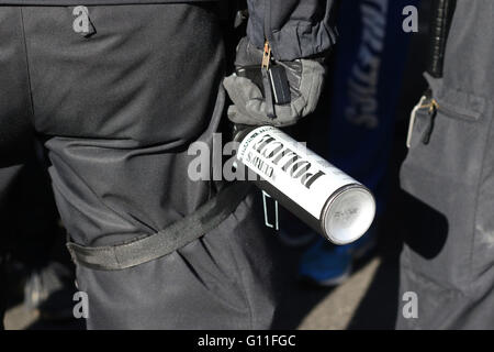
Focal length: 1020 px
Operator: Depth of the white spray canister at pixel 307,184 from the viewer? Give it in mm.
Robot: 1024
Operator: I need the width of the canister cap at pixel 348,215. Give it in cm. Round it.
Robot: 6
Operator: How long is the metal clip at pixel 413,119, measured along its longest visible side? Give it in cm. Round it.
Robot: 7
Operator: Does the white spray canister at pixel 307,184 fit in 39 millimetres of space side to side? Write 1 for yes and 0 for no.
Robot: 0
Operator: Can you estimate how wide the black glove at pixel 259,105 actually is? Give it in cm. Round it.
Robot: 10
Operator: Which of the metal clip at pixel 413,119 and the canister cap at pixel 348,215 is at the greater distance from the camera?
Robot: metal clip
